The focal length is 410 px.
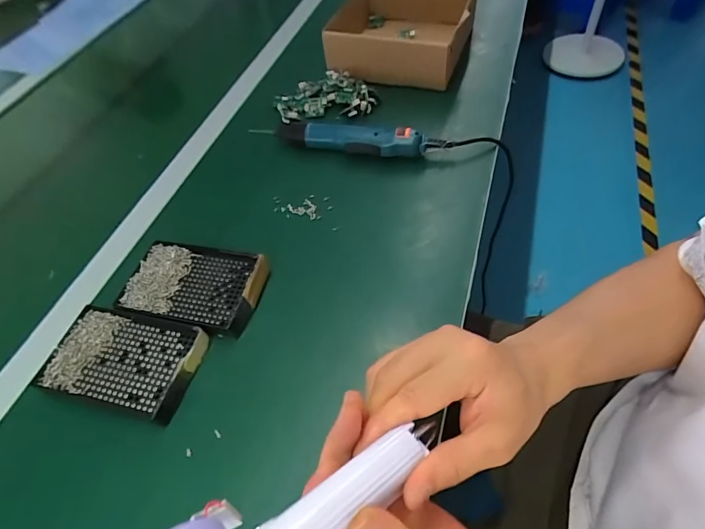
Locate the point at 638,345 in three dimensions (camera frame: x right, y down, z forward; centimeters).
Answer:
(22.8, 6.4, 31.8)

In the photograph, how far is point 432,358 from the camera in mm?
263

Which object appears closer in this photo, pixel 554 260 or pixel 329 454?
pixel 329 454

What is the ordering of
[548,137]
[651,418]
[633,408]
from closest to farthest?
[651,418] → [633,408] → [548,137]

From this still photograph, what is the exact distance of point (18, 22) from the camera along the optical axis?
99.5 centimetres

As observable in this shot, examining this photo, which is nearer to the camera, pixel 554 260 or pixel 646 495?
pixel 646 495

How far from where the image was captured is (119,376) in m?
0.390

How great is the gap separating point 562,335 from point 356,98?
1.464 feet

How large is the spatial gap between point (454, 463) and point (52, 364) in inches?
14.99

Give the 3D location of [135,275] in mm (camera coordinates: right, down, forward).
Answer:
(-231, 12, 442)

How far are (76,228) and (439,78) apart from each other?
170.5 centimetres

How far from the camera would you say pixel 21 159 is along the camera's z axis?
1544mm

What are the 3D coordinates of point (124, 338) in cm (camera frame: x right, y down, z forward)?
(-22.6, 7.3, 41.1)

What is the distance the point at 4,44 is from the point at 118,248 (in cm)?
89.9

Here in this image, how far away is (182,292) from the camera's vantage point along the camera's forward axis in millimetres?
434

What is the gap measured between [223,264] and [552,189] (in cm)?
156.4

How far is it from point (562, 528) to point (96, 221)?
1.997 m

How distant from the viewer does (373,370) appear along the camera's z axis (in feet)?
0.938

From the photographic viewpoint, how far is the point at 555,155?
160.7 centimetres

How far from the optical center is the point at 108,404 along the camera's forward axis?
37.2 cm

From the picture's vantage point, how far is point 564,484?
0.403 metres

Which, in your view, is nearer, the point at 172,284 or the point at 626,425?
the point at 626,425

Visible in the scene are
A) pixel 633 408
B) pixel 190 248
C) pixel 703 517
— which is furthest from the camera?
pixel 190 248
